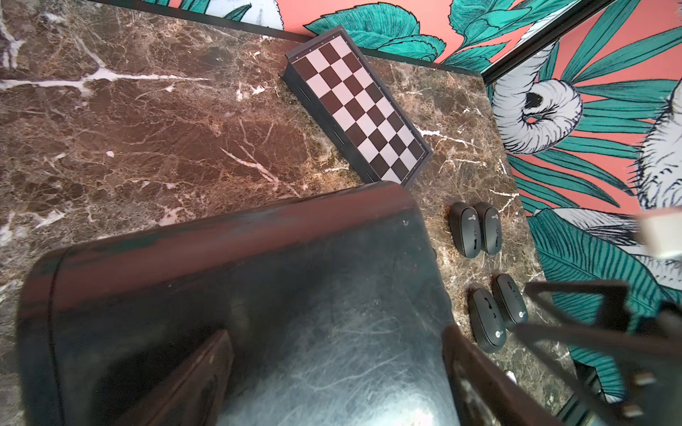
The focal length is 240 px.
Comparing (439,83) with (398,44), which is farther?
(439,83)

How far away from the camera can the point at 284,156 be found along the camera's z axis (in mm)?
330

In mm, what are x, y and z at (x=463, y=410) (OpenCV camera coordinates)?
(44, 65, 81)

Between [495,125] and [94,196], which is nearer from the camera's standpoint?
[94,196]

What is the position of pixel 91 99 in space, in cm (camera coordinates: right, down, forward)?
(-25.5, -10.5, 24.9)

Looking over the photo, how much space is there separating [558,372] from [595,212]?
22.44 inches

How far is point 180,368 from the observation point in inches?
2.86

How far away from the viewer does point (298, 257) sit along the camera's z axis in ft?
0.401

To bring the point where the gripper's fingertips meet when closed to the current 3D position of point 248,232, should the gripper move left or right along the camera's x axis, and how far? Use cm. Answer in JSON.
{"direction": "left", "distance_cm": 4.3}

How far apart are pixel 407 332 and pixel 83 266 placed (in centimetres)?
15.4

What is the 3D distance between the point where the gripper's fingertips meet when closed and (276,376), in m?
0.035

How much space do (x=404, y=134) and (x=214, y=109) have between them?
11.05 inches

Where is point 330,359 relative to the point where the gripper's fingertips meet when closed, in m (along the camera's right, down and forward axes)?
(-0.002, 0.020, 0.022)

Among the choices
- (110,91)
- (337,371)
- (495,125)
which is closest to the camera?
(337,371)

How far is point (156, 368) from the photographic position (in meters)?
0.091

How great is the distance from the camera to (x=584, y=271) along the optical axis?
552 mm

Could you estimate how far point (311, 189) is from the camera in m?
0.337

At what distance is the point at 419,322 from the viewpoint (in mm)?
143

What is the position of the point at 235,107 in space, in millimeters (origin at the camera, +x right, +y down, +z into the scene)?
(-130, -122, 314)

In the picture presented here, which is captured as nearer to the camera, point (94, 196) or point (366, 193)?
point (366, 193)

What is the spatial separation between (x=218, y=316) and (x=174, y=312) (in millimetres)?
17

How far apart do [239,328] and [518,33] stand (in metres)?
0.761

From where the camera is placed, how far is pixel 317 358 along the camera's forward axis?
0.115 metres

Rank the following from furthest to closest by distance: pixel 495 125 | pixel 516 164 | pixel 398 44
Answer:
1. pixel 516 164
2. pixel 495 125
3. pixel 398 44

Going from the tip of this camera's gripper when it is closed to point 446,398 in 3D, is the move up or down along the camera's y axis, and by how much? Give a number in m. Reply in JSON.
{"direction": "down", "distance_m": 0.056}

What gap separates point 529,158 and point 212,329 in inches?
30.53

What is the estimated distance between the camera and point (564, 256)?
0.579m
